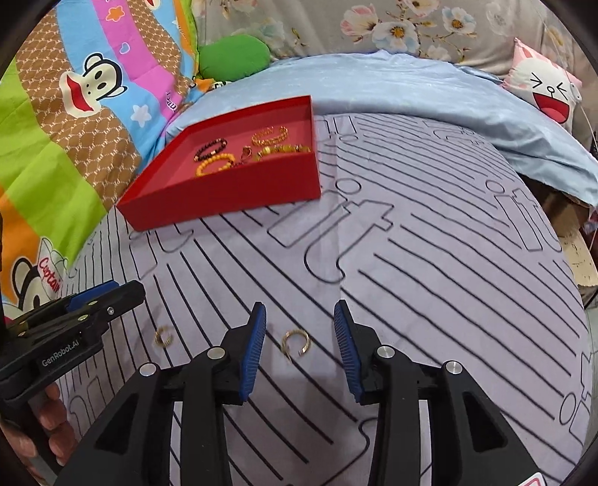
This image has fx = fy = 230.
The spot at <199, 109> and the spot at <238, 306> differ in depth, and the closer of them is the spot at <238, 306>.
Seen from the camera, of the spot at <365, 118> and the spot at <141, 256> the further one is the spot at <365, 118>.
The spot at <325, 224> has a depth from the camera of 19.4cm.
